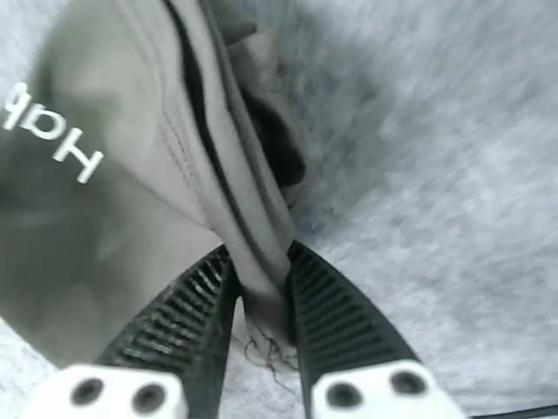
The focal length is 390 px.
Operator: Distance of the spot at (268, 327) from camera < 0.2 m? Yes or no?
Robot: Yes.
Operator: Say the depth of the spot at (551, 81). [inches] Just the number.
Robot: 5.3
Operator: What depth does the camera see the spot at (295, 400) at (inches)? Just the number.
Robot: 7.5
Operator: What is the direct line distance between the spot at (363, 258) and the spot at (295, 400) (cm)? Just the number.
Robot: 8.0
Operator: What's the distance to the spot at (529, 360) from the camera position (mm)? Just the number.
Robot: 156
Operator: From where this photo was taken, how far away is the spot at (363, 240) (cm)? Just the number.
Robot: 16.4
